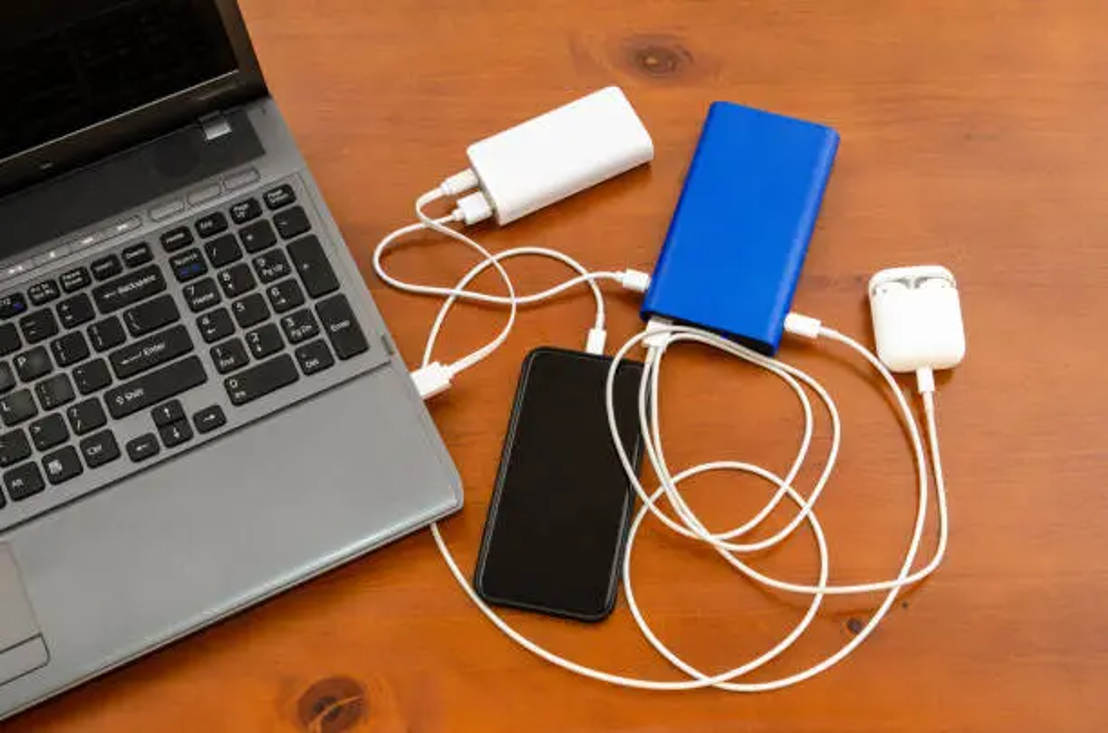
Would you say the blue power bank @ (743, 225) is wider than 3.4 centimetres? Yep
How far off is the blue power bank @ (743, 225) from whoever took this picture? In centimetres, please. Its depth is about 97 centimetres.
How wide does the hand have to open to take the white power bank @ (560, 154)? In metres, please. About 0.05 metres across.
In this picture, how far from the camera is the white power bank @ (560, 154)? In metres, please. That's 0.99 metres.
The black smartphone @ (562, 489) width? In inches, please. Probably around 3 inches.
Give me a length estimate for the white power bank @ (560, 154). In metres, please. My estimate is 0.10 metres.
